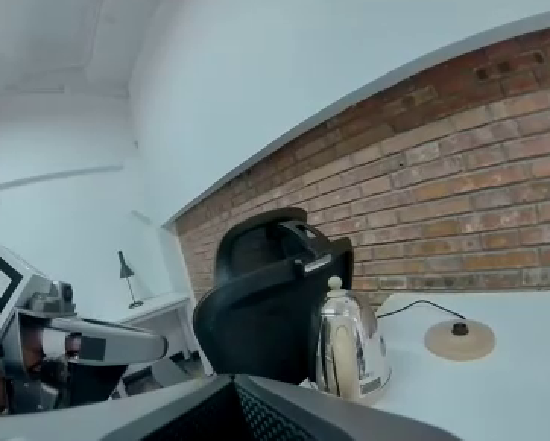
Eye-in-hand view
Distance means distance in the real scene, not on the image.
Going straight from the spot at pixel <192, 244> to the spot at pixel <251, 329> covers 168 cm.
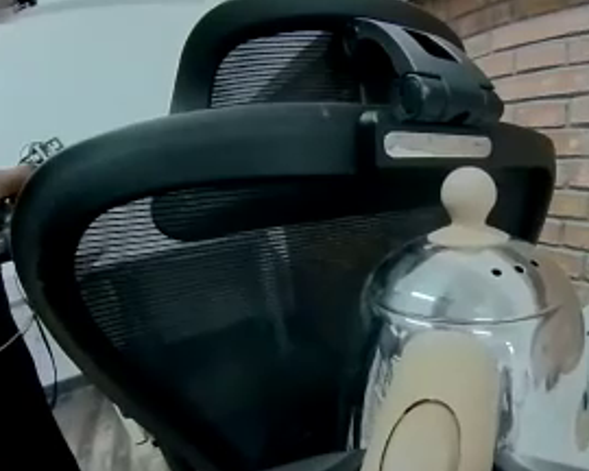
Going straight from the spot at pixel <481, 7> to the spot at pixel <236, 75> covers 67 cm.
